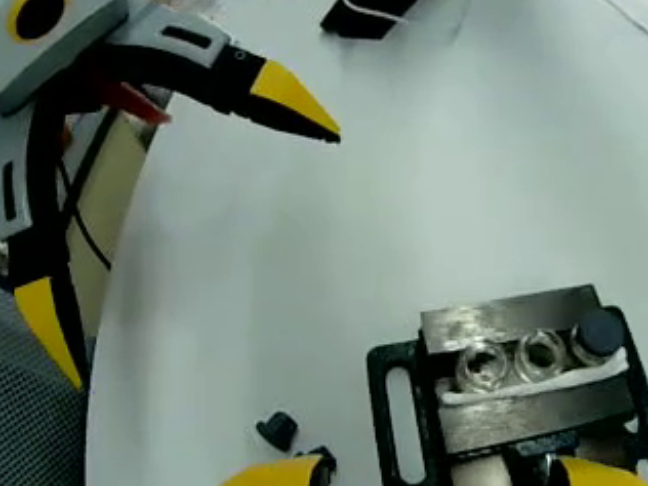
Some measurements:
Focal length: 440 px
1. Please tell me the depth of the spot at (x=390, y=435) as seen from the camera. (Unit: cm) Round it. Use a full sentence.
The spot at (x=390, y=435) lies at roughly 19 cm from the camera.
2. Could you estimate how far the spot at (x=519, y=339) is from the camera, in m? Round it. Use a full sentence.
The spot at (x=519, y=339) sits 0.16 m from the camera.
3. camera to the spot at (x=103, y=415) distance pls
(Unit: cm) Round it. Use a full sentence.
The distance between the lens and the spot at (x=103, y=415) is 23 cm.
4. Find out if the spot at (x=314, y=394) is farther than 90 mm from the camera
Yes
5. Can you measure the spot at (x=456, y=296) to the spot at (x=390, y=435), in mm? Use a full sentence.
Taking depth into account, the spot at (x=456, y=296) and the spot at (x=390, y=435) are 83 mm apart.
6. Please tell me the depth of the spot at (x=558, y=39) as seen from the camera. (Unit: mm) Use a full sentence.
The spot at (x=558, y=39) sits 350 mm from the camera.
